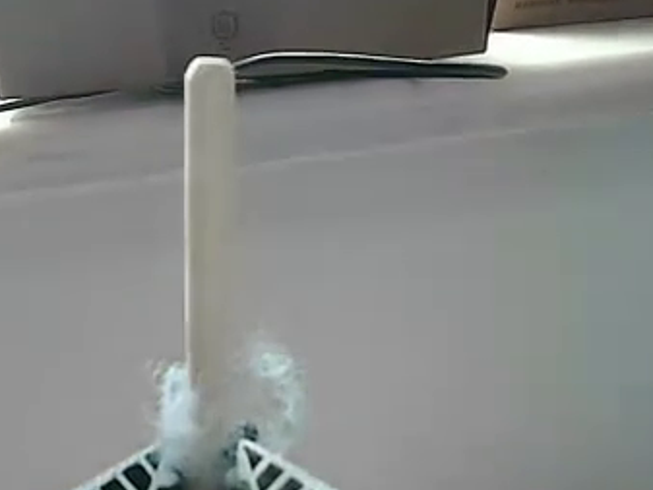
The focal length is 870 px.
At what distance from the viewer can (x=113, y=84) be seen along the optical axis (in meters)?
0.315

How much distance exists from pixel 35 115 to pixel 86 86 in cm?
2.1

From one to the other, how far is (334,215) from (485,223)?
0.070m

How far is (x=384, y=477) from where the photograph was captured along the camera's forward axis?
0.435m

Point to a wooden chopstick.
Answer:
[206, 227]

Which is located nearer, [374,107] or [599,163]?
[374,107]

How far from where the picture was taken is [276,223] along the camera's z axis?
360 mm

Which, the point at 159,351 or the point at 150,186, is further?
the point at 159,351

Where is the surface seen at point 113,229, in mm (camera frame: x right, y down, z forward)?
(-83, -6, 336)

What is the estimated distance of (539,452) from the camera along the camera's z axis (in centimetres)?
46.1

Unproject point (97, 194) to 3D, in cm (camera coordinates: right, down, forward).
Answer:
(-8.6, -1.9, 32.5)

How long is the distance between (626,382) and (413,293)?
137 millimetres

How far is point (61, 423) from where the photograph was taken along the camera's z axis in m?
0.364

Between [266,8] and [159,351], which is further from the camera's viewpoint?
[159,351]

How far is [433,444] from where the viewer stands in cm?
43.7

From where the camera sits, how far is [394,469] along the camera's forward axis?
43.5 centimetres

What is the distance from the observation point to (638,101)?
1.246 ft

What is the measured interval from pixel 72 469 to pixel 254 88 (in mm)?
185
